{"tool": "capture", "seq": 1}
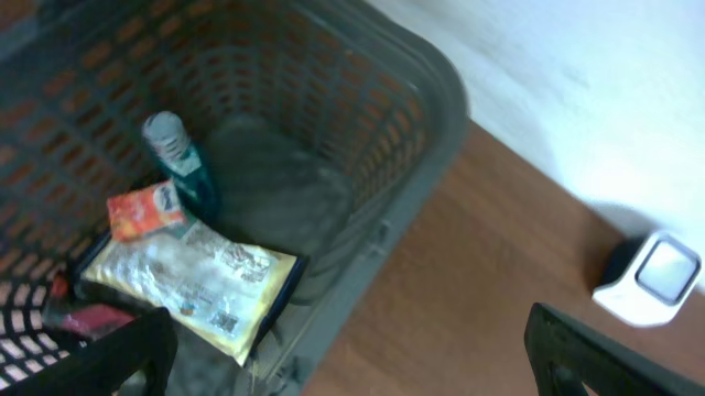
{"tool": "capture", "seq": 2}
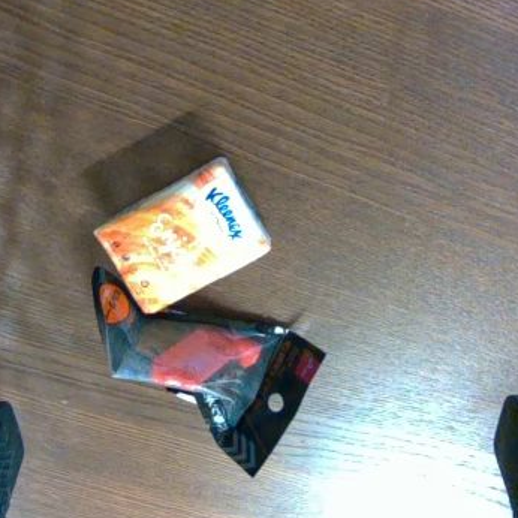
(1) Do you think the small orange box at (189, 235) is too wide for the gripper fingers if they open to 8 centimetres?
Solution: no
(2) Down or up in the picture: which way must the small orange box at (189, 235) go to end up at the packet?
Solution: down
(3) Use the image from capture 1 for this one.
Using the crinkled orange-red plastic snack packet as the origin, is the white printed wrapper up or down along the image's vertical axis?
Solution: down
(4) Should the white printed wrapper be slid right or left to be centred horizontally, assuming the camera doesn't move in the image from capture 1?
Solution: right
